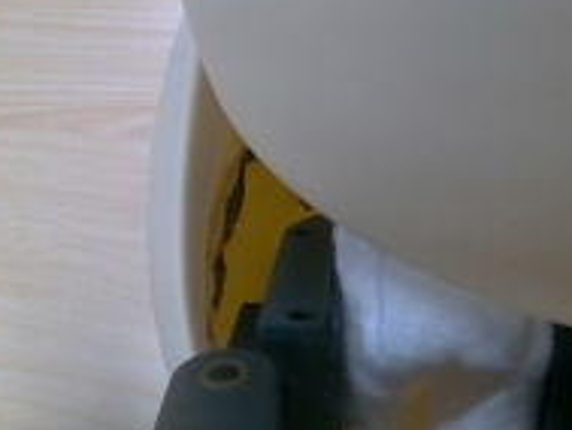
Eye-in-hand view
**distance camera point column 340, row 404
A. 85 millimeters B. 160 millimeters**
A

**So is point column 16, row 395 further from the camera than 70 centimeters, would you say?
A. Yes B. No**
B

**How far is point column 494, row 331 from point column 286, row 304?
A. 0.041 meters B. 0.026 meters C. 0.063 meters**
B

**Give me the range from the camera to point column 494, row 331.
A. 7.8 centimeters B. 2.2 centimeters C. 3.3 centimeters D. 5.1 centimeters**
A

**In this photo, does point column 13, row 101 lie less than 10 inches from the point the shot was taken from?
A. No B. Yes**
A

